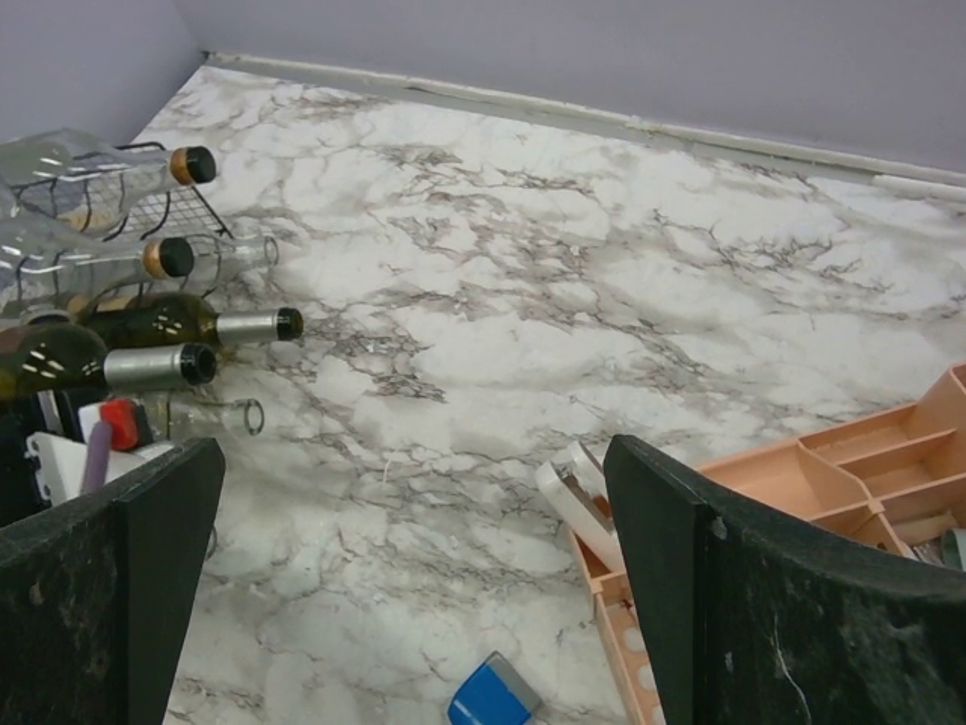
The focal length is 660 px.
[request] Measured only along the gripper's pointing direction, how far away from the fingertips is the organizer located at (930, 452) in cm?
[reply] 14.1
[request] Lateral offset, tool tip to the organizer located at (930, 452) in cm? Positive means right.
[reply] 31.9
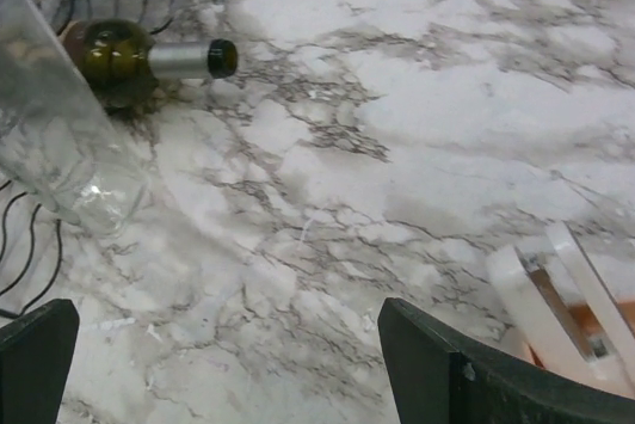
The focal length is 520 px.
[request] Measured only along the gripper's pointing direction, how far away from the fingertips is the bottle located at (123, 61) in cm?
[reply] 30.4
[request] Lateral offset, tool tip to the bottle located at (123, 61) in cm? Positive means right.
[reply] -9.5
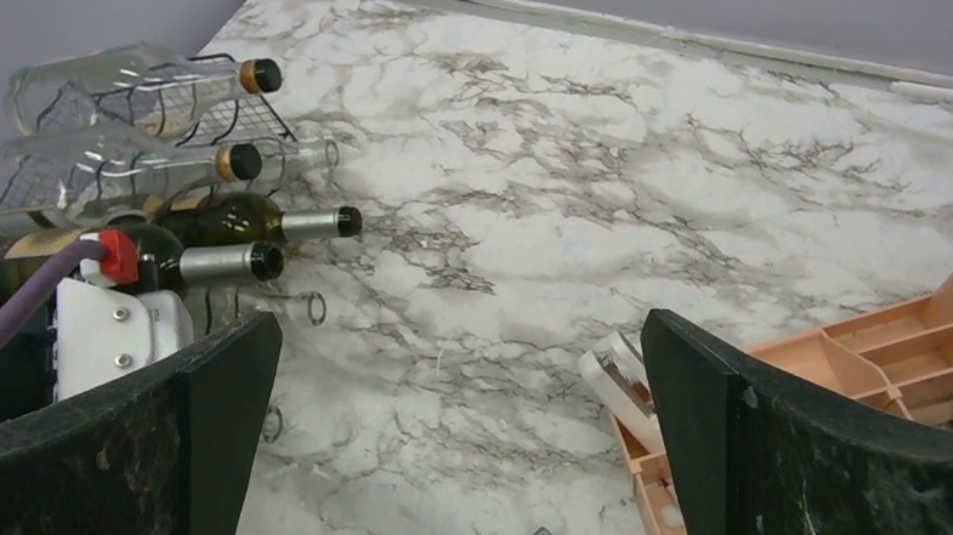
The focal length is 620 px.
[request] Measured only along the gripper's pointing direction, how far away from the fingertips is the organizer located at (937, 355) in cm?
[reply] 13.5
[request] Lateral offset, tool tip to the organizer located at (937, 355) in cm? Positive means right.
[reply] 32.4
